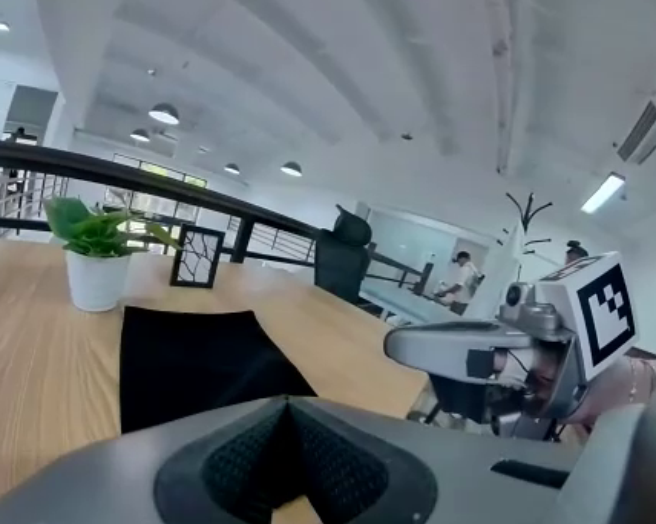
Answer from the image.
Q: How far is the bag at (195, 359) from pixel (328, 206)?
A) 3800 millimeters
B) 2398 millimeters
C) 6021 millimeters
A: C)
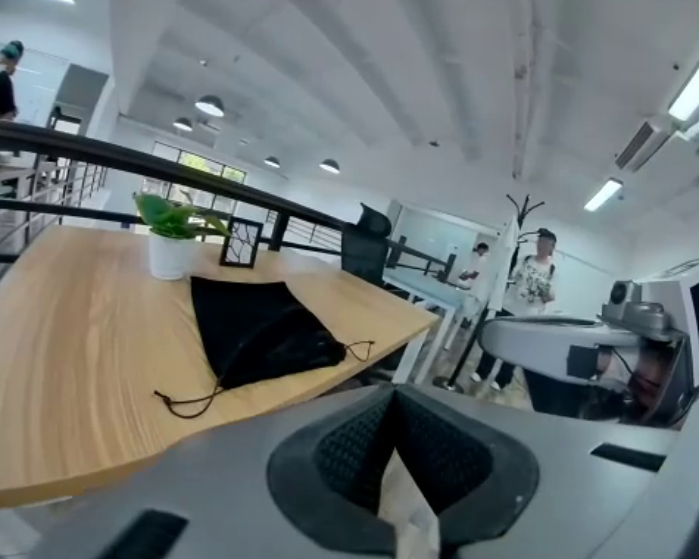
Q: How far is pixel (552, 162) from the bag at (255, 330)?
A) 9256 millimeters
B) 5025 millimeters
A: B)
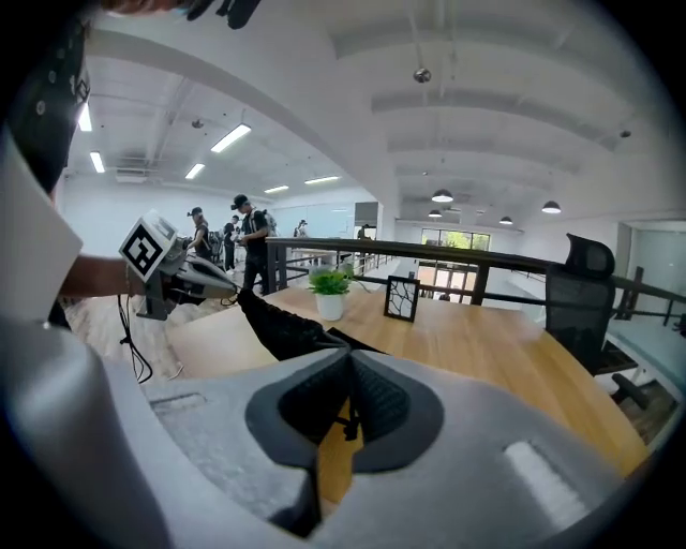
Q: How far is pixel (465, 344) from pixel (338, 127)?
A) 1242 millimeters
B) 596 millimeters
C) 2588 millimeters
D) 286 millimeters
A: C)
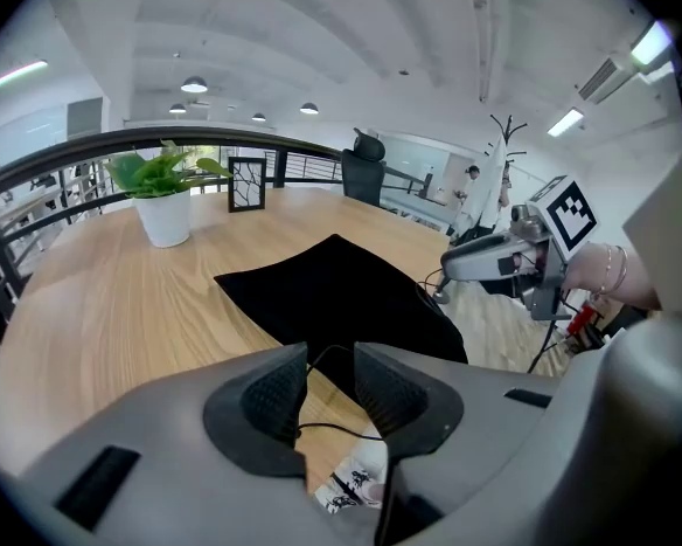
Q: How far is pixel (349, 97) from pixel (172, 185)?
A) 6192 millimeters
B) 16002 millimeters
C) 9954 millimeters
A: A)
